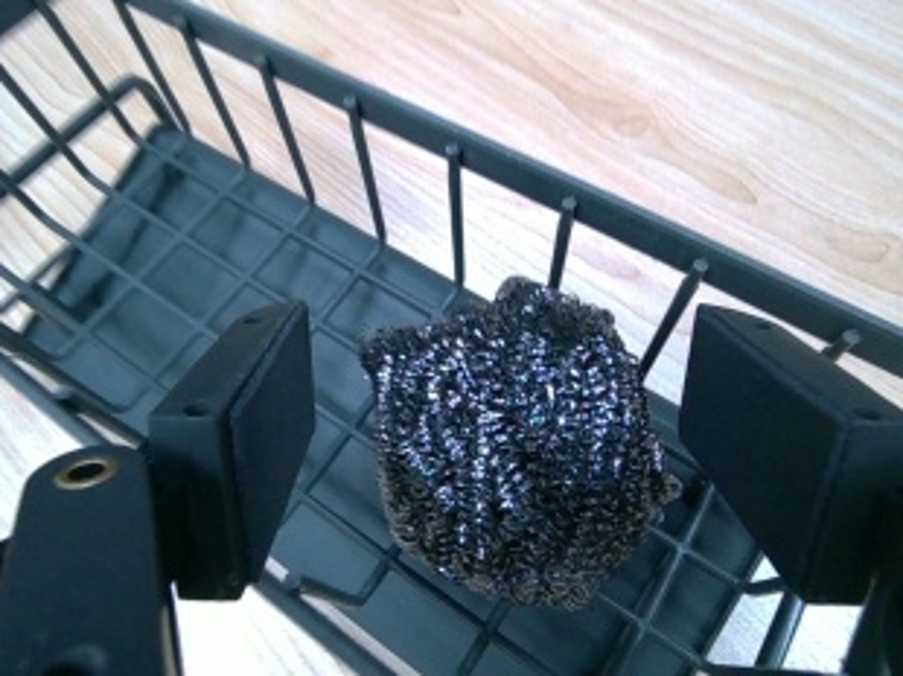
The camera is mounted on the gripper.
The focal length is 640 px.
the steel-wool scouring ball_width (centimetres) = 5.1
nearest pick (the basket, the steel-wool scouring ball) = steel-wool scouring ball
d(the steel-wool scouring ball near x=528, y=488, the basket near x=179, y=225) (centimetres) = 16.4
